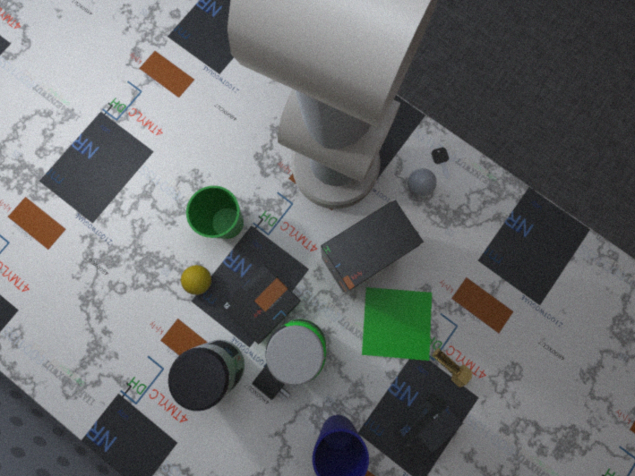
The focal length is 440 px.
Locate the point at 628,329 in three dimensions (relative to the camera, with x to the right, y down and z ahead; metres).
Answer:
(0.455, 0.135, 0.636)

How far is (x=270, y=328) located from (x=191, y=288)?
124 millimetres

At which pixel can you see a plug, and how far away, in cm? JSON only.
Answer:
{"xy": [270, 385], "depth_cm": 60.3}

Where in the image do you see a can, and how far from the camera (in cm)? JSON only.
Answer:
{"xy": [205, 374], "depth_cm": 53.2}

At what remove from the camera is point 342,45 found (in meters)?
0.251

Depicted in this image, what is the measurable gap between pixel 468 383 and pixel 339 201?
32.1 centimetres

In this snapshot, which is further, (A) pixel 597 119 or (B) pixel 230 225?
(A) pixel 597 119

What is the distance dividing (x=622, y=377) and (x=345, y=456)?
1.361 feet

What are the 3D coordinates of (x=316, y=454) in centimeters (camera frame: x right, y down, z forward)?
(-0.1, 26.5, 54.0)

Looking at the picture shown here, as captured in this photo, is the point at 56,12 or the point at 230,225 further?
the point at 56,12

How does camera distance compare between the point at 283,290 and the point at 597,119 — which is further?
the point at 597,119

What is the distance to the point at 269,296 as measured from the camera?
62.6 centimetres

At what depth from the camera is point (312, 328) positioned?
0.544 meters

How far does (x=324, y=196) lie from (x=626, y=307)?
47.5 centimetres

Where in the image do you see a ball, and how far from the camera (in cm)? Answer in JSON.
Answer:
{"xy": [422, 182], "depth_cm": 62.9}

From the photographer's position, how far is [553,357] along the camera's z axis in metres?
0.633

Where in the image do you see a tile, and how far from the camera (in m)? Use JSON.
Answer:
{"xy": [397, 324], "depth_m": 0.640}

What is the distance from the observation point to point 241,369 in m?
0.610

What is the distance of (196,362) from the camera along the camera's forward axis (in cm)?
53.4

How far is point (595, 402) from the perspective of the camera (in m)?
0.624

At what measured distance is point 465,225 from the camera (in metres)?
0.662
